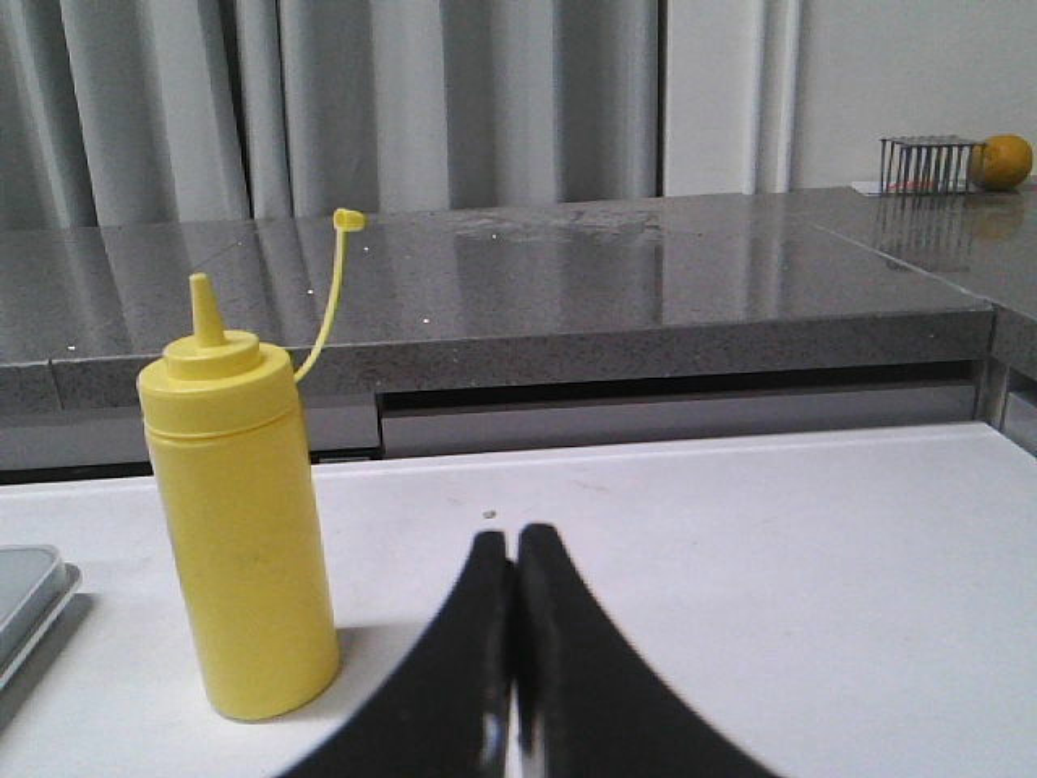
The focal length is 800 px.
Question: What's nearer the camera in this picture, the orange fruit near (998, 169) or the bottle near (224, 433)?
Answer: bottle

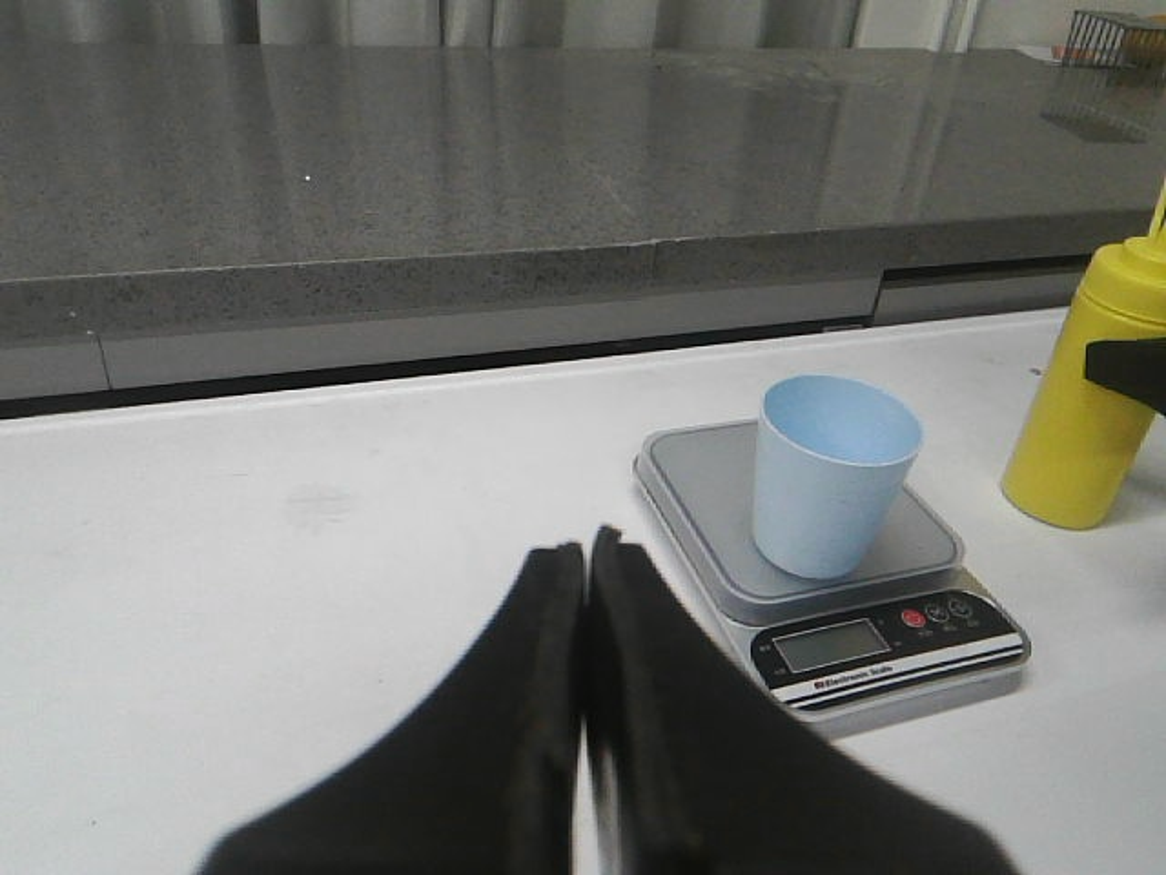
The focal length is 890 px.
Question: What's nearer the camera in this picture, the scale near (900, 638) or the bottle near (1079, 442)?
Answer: scale

